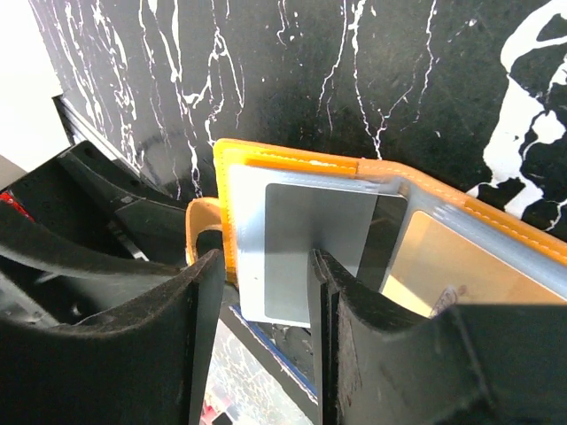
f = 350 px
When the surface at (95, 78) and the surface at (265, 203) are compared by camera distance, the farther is the surface at (95, 78).
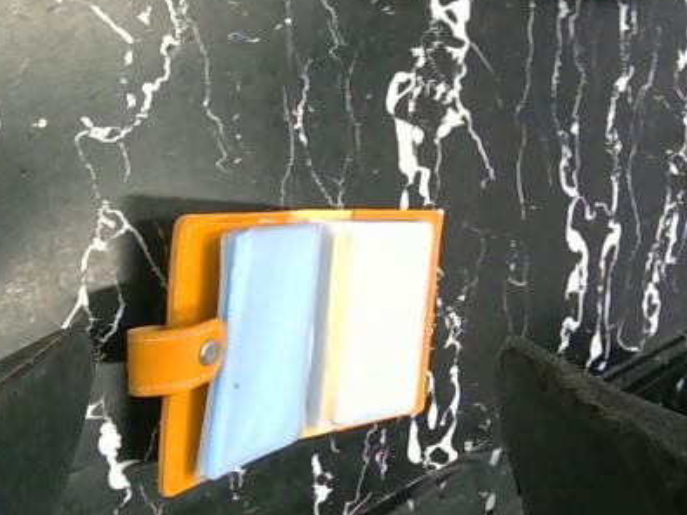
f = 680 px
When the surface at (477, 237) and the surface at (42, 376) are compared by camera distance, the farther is the surface at (477, 237).
